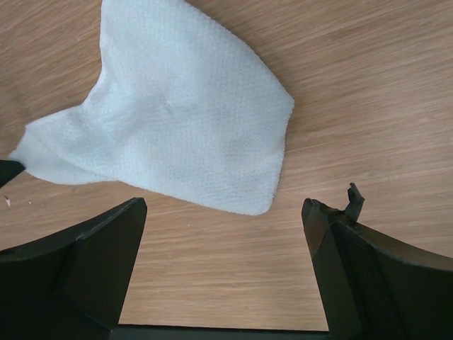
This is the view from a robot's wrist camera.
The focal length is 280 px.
> Give the horizontal offset in the image from the fingertips to the towel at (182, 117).
a) 4 cm left
b) 4 cm right
a
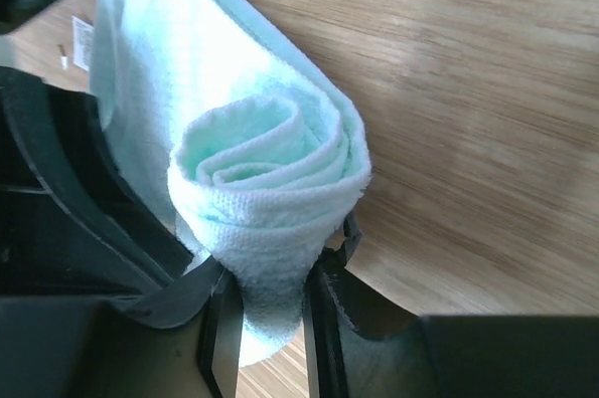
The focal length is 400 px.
> Give the horizontal offset in the image from the fingertips to the towel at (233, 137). A rough figure will do.
1 cm left
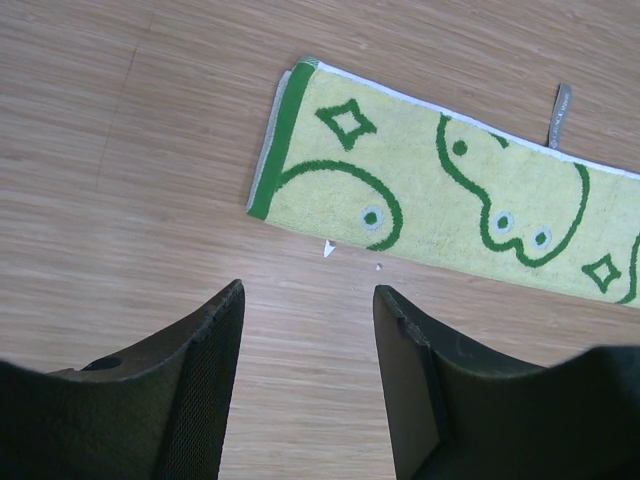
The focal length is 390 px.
> Give the horizontal offset in the image from the fingertips to the grey label.
a) 22 cm left
b) 22 cm right
b
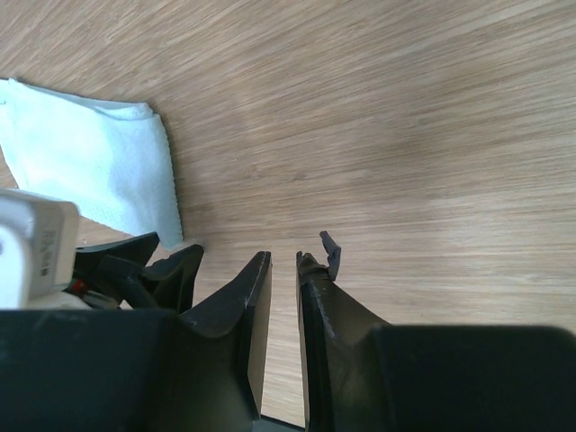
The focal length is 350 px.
> Give the horizontal offset in the image from the fingertips to the towel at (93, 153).
a) 17 cm left
b) 17 cm right
a
